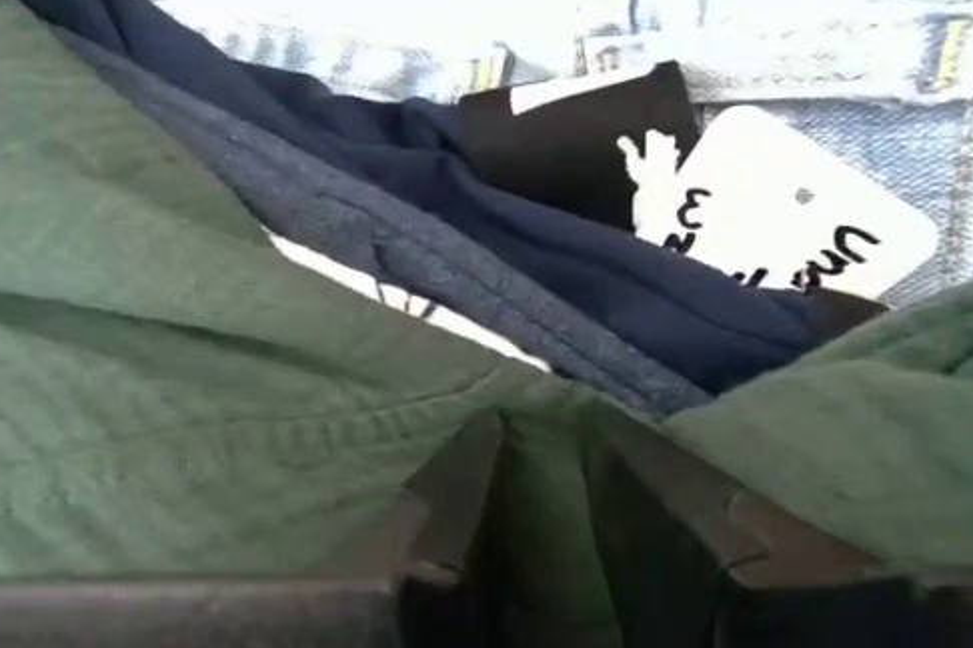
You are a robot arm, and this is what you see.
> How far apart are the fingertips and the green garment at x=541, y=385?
1.1 cm from the fingertips.
